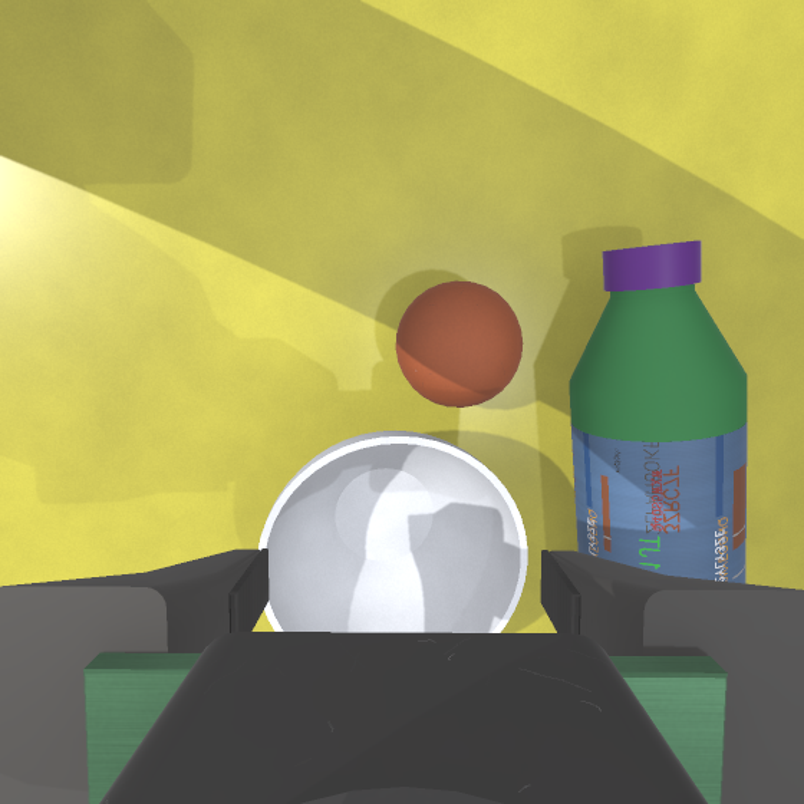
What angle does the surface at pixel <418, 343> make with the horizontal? 49°.
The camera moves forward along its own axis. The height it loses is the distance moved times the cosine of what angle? 13°.
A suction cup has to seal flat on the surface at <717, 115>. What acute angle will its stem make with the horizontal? 90°.
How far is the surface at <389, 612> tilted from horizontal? 57°.
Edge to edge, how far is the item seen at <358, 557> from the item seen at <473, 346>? 0.011 m.
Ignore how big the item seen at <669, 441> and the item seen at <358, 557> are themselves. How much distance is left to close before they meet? 0.027 m.
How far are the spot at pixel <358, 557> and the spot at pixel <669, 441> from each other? 0.122 m.
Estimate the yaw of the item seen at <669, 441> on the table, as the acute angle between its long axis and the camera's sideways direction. 83°.
